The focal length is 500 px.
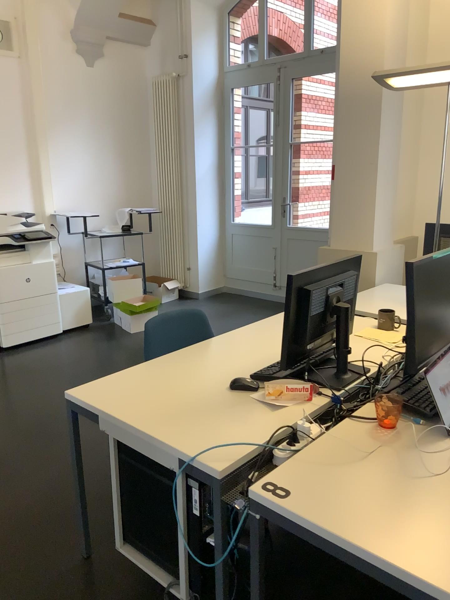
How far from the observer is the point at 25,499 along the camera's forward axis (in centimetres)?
239

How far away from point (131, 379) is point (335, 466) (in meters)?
0.90

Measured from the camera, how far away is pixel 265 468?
1.48 meters

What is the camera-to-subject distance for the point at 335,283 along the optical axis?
1.89 m

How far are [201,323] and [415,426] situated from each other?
125 centimetres

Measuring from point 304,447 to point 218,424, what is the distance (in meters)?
0.30

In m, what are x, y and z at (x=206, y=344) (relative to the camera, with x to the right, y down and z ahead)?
(-0.08, 0.24, 2.37)

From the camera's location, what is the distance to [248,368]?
209cm

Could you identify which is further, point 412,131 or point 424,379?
point 412,131

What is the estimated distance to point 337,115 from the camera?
3.57 m

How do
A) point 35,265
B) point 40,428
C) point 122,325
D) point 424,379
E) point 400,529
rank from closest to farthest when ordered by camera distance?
point 400,529 → point 424,379 → point 40,428 → point 35,265 → point 122,325

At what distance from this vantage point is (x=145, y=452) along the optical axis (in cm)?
162

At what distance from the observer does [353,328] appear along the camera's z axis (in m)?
2.56

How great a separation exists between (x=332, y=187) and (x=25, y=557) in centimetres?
300

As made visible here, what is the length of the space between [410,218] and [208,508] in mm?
3473

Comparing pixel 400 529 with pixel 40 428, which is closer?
pixel 400 529

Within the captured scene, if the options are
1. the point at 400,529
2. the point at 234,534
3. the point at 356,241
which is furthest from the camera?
the point at 356,241

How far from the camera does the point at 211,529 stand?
153 centimetres

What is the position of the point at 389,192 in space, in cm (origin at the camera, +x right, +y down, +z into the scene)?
(116, -71, 351)

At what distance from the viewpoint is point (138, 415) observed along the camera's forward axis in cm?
169

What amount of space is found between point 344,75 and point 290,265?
1973mm

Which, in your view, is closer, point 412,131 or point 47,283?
point 412,131

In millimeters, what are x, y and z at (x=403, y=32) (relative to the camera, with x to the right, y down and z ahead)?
(1192, -1734, 3324)
